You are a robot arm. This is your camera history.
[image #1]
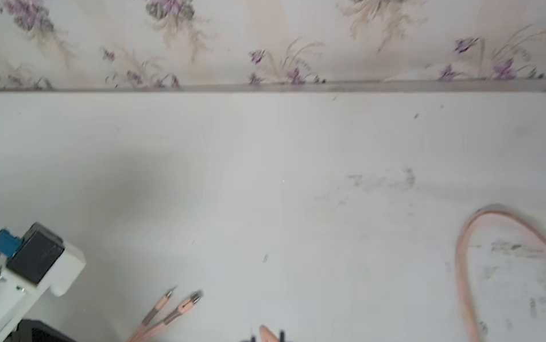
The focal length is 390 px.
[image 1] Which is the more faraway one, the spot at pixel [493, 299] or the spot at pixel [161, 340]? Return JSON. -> {"estimate": "spot at pixel [161, 340]"}
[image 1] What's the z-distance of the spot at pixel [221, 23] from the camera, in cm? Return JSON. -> {"estimate_cm": 44.2}
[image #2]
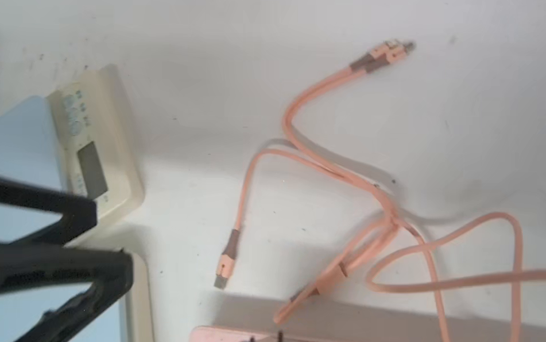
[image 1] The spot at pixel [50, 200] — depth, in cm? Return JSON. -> {"estimate_cm": 48.0}
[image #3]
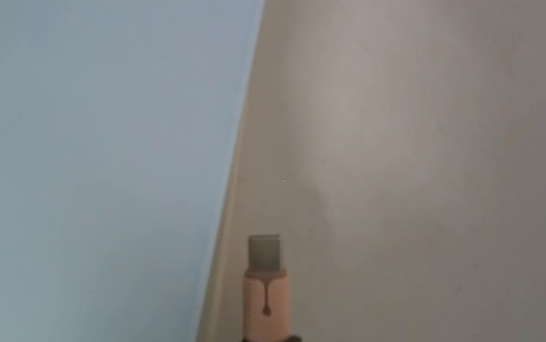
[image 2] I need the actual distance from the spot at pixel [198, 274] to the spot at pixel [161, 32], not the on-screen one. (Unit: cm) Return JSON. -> {"estimate_cm": 21.3}
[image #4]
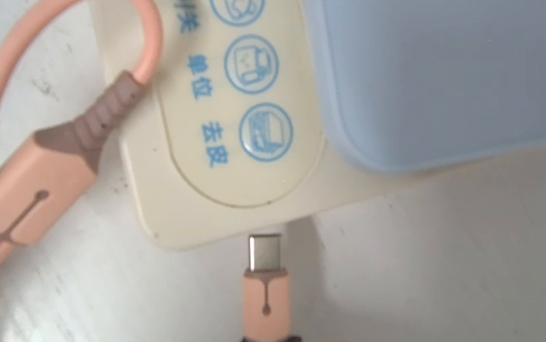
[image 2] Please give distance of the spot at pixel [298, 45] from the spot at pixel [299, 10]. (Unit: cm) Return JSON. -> {"estimate_cm": 3.3}
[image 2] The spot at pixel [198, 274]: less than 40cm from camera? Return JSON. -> {"estimate": true}
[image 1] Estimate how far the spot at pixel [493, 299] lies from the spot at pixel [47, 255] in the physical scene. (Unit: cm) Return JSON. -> {"estimate_cm": 33.9}
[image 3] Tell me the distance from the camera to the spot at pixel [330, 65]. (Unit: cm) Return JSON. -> {"estimate_cm": 10.3}
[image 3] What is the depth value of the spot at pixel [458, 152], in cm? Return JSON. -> {"estimate_cm": 11.4}
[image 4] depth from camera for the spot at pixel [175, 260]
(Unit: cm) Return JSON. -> {"estimate_cm": 10.2}
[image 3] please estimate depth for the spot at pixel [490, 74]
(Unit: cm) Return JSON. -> {"estimate_cm": 11.4}
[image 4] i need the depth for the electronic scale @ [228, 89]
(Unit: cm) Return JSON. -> {"estimate_cm": 9.1}
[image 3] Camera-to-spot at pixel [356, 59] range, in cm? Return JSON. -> {"estimate_cm": 10.5}
